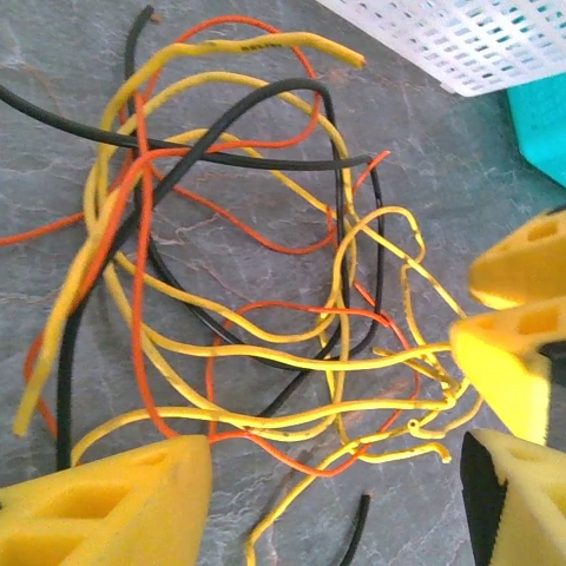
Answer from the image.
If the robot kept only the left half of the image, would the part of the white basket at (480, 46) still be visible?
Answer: No
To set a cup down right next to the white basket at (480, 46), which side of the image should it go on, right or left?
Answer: Right
